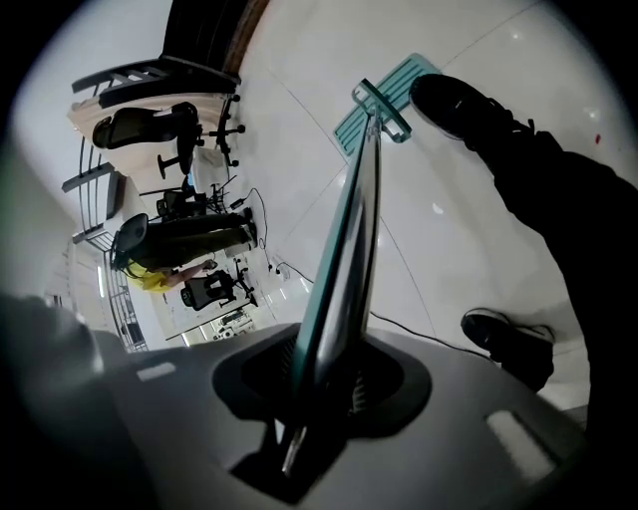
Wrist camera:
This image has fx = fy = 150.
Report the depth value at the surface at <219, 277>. 191.9 centimetres
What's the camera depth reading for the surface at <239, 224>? 119.9 centimetres
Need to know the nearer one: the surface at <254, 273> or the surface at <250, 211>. the surface at <250, 211>
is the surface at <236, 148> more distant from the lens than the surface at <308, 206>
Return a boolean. true
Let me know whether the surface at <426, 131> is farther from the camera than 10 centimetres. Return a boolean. true
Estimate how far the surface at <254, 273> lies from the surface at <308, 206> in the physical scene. 137.6 centimetres
